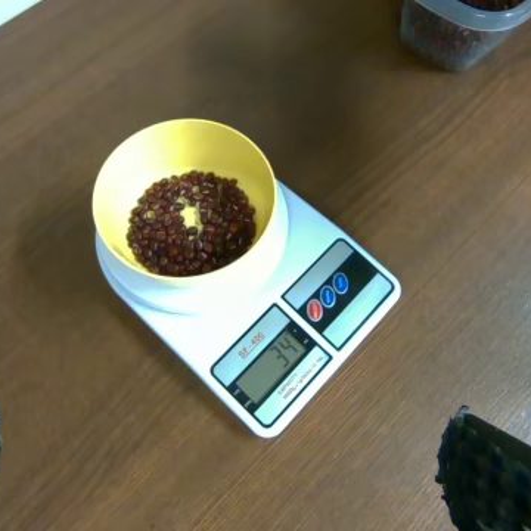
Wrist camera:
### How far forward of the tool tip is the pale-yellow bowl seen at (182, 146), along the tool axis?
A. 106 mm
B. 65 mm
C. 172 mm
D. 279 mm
D

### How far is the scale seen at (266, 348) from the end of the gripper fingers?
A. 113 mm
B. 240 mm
B

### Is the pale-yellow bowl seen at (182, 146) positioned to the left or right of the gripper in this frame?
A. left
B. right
A

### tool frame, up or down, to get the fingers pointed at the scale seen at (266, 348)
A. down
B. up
A

